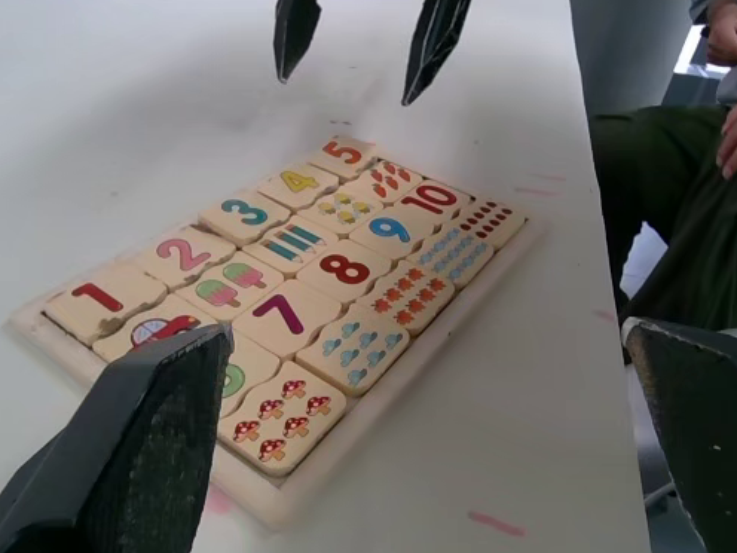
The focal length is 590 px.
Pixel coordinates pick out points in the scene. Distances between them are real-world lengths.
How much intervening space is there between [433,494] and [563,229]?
0.554 ft

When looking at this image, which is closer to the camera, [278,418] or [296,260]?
[278,418]

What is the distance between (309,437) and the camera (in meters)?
0.181

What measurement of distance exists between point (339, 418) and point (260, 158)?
176mm

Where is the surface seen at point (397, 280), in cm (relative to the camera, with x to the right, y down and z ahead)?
(1.2, 0.2, 24.3)

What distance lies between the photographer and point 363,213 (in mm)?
280

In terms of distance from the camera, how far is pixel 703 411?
8.0cm

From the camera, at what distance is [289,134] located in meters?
0.344

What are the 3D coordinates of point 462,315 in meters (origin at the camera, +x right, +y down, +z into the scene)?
(0.038, 0.016, 0.236)

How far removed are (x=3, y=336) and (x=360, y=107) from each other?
0.254 m

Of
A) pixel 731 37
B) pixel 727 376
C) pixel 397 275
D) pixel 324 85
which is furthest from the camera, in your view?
pixel 731 37

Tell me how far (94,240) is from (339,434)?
14.0 cm

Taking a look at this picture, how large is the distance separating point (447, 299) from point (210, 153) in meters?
0.158

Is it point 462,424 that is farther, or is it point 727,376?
point 462,424

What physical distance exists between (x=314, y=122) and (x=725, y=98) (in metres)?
0.785

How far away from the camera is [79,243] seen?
0.804ft

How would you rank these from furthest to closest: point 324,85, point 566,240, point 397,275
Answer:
point 324,85 > point 566,240 > point 397,275

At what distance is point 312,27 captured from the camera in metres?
0.333

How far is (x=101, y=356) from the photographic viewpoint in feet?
0.646

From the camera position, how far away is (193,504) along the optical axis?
0.273 ft

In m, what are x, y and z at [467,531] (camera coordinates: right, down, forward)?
(0.028, 0.073, 0.166)

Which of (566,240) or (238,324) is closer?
(238,324)

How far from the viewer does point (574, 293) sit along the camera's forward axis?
0.838 ft
